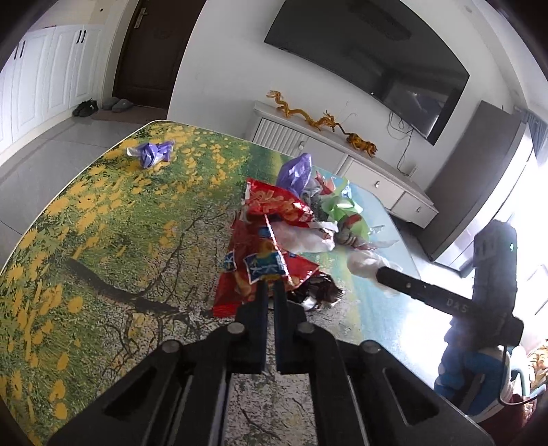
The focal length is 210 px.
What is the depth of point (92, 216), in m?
0.162
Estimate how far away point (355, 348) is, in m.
0.068
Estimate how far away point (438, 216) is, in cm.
155.7
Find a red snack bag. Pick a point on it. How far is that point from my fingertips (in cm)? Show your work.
Where the fingertips would meet: pixel (270, 286), depth ~ 13.1 cm
Red snack bag: pixel (265, 199), depth ~ 21.2 cm
Forward = object depth - fingertip depth = 21.2 - 13.1 = 8.1 cm
Right of the fingertips ~ -0.5 cm
Down from the fingertips ~ -6.7 cm
Distance = sqrt(forward**2 + right**2 + down**2) = sqrt(8.1**2 + (-0.5)**2 + (-6.7)**2) = 10.5 cm
